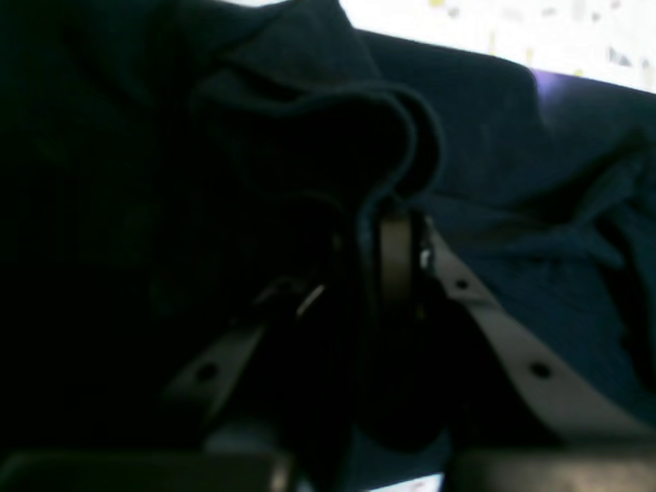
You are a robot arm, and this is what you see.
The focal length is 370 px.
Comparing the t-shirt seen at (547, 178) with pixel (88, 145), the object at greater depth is the t-shirt seen at (547, 178).
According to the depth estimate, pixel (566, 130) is 15 cm from the camera.
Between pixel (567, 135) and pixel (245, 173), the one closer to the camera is pixel (245, 173).
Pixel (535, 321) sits 16 cm from the camera.
